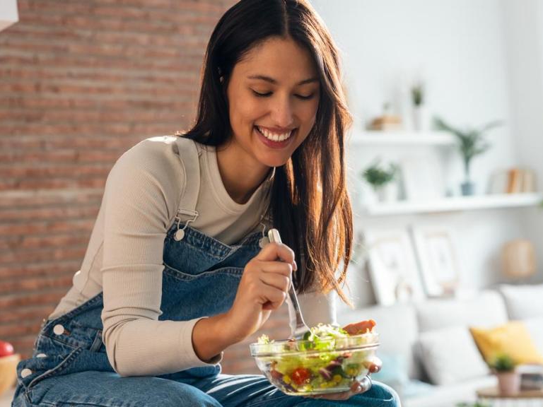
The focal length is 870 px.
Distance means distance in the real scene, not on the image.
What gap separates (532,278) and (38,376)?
6177 millimetres

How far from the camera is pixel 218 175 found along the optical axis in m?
1.67

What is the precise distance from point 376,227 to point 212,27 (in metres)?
1.91

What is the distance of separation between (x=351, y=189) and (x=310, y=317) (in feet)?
12.8

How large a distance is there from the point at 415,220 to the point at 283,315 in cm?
154

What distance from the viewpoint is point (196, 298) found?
5.68 feet

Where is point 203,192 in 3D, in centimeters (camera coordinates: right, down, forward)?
(-13, -2, 168)

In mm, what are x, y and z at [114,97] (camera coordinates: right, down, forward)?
(-866, -582, 4774)

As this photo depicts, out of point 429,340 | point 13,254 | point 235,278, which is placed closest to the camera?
point 235,278

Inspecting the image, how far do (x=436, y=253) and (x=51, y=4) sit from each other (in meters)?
3.33

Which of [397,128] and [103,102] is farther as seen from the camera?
[397,128]

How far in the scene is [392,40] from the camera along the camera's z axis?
21.0 ft

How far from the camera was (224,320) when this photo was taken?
135 cm

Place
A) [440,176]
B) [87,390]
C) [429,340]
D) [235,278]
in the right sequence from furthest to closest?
[440,176]
[429,340]
[235,278]
[87,390]

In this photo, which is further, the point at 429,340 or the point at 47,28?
the point at 429,340

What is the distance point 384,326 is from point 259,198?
149 inches

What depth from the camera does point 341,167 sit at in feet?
5.86

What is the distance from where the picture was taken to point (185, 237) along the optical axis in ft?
5.39

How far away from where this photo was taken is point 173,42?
5036 mm

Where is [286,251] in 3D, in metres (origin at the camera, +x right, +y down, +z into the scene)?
(0.02, 0.07, 1.33)

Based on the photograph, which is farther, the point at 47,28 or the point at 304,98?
the point at 47,28

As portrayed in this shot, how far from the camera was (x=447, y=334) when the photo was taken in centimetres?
555

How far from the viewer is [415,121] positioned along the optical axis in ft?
20.8
